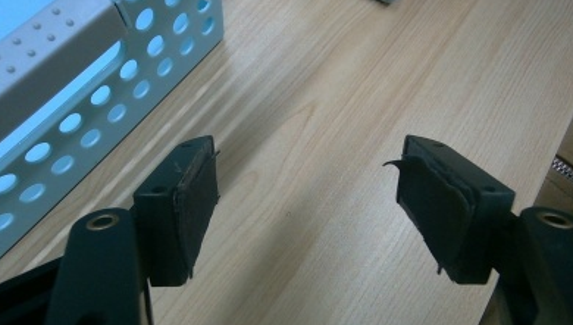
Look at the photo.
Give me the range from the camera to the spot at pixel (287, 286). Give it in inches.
5.7 inches
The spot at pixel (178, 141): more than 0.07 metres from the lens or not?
Yes
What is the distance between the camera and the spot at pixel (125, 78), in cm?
12.8 centimetres
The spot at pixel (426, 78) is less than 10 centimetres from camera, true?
No
